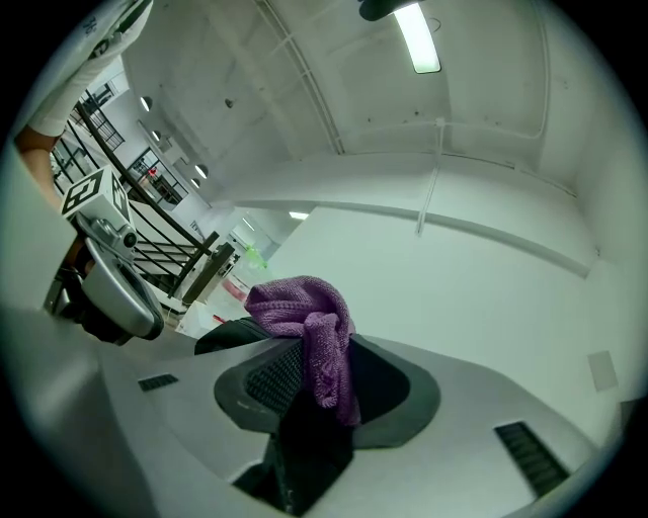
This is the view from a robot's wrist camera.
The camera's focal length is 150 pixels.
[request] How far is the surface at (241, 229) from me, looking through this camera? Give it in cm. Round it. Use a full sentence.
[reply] Relative to the camera, the surface at (241, 229) sits at a depth of 402 cm.
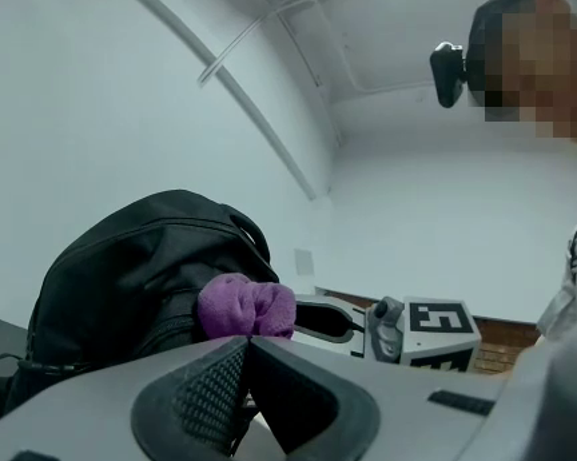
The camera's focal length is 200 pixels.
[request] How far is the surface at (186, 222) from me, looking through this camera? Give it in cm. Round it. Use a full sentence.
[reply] Relative to the camera, the surface at (186, 222) sits at a depth of 18 cm.
